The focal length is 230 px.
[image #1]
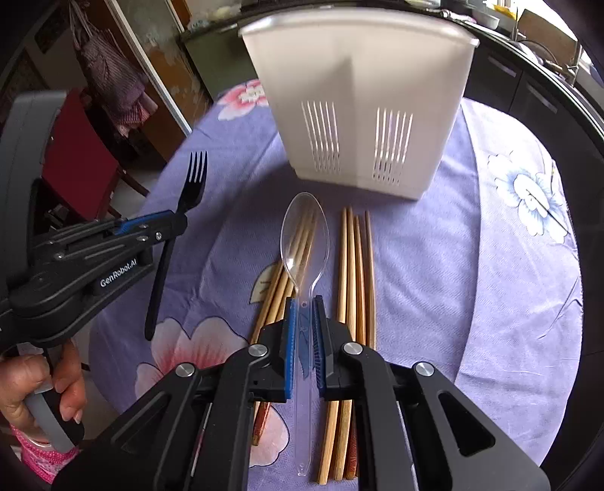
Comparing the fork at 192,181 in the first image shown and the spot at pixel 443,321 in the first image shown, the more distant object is the fork at 192,181 in the first image shown.
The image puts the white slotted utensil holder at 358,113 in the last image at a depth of 13.7 centimeters.
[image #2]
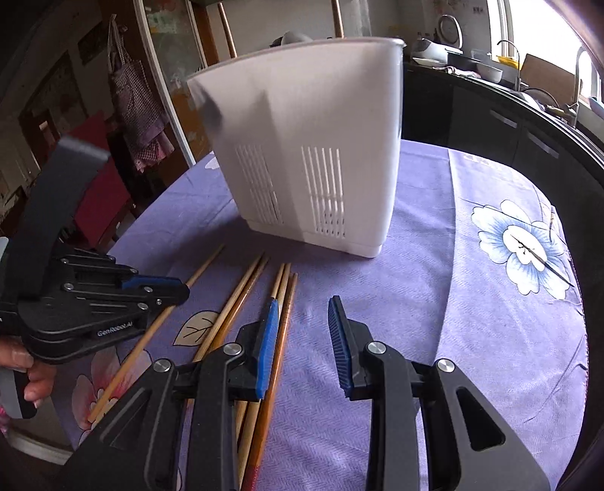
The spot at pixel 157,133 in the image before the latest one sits 111.5 centimeters from the camera.
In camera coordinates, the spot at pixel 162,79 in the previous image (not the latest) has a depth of 84.0 centimeters.
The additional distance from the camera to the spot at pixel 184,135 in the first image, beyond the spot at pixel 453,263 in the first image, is 99.8 centimeters.
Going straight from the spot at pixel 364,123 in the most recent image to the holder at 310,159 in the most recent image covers 4.3 centimeters.
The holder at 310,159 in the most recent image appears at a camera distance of 13.6 centimeters.
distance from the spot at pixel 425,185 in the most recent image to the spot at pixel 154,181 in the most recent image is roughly 234.3 centimeters
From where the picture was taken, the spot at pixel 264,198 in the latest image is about 18.6 centimeters away.
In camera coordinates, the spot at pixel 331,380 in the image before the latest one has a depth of 6.6 centimeters.
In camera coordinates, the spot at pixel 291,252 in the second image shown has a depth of 20.9 centimeters.
